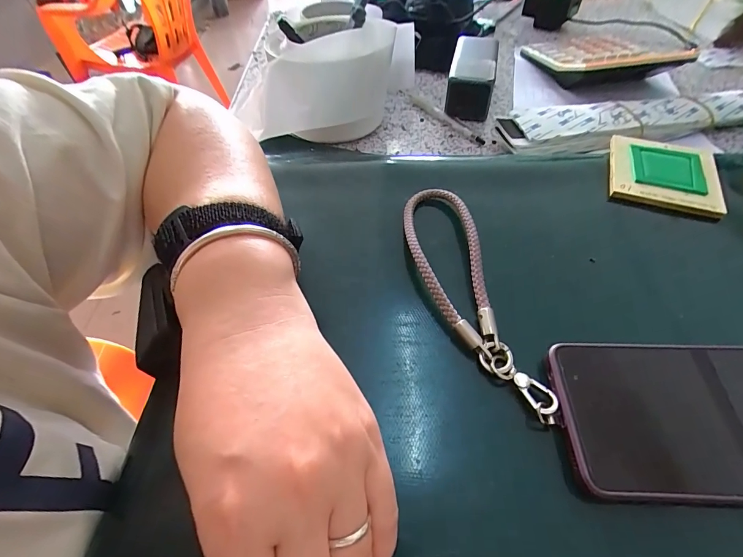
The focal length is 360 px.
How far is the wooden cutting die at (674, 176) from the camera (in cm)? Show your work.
Opposite edges: (609, 167), (721, 185)
Real span ≈ 9.7 cm
Apparent span = √((721 - 609)² + (185 - 167)²) = 113 px
Distance = focal length · real span / apparent span = 360 · 9.7 / 113 = 30.9 cm
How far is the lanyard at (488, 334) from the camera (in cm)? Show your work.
Opposite edges: (430, 188), (541, 423)
Real span ≈ 17.8 cm
Apparent span = √((541 - 430)² + (423 - 188)²) = 260 px
Distance = focal length · real span / apparent span = 360 · 17.8 / 260 = 24.6 cm
